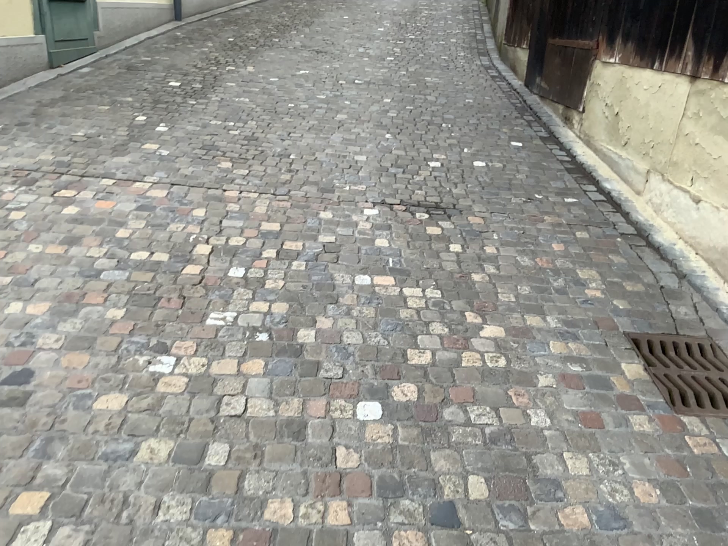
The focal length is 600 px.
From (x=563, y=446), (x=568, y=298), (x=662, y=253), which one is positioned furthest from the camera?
(x=662, y=253)

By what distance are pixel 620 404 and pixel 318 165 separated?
2568 mm

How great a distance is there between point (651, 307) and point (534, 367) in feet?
2.89

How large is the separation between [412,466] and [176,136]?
11.3 ft

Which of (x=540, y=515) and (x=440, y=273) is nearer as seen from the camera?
(x=540, y=515)

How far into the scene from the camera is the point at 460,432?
6.61 ft

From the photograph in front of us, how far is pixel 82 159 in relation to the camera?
3967 mm

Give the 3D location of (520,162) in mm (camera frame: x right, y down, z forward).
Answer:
(1236, -847, 4594)

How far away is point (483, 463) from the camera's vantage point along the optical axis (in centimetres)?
190

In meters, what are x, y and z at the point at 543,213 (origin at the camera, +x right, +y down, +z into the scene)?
(1.14, -0.37, 3.73)

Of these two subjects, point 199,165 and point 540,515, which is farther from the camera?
point 199,165

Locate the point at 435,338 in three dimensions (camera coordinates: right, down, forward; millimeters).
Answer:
(317, 267, 2480)

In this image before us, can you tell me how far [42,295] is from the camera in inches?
101

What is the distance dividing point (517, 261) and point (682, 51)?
1734 mm

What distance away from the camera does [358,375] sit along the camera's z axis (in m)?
2.24

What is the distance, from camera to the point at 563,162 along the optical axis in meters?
4.70

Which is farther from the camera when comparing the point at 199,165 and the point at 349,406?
the point at 199,165

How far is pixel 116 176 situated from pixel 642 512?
10.7 ft

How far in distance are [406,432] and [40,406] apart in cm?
121

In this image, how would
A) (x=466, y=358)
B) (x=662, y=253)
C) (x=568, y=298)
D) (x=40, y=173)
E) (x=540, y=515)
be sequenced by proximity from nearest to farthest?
(x=540, y=515) < (x=466, y=358) < (x=568, y=298) < (x=662, y=253) < (x=40, y=173)

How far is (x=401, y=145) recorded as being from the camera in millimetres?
4605

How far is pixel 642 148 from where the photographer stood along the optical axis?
13.2 feet

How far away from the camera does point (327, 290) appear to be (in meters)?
2.75
